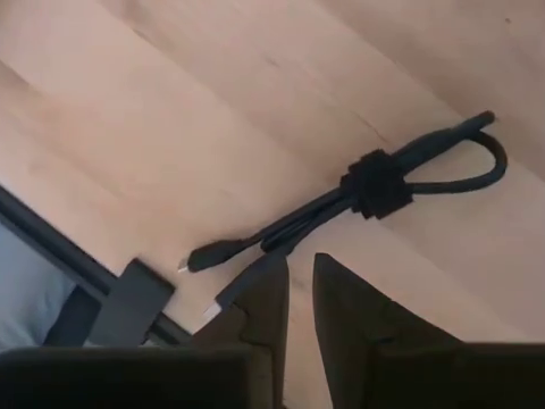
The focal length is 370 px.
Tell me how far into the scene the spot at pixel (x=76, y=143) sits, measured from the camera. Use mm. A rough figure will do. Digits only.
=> 161
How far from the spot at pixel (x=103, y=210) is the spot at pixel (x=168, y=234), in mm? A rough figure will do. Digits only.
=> 34
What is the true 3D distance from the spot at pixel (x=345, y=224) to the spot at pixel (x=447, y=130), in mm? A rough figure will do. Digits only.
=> 49
